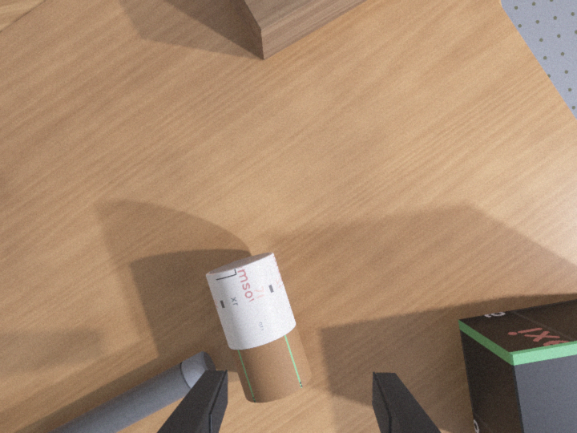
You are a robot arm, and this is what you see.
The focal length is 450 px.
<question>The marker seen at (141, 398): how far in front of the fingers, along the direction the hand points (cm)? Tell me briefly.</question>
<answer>Approximately 5 cm.</answer>
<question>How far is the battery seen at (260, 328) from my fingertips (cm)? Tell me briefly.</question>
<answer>About 5 cm from the battery seen at (260, 328).</answer>
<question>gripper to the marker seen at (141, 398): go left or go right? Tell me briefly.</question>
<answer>Left for the marker seen at (141, 398).</answer>
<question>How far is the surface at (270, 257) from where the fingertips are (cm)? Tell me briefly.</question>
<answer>7 cm away.</answer>
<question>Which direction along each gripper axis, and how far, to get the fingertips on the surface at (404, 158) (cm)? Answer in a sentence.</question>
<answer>Shift 5 cm to the right, 8 cm up and 8 cm forward.</answer>
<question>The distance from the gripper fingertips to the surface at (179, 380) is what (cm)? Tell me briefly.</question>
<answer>Estimated at 8 cm.</answer>
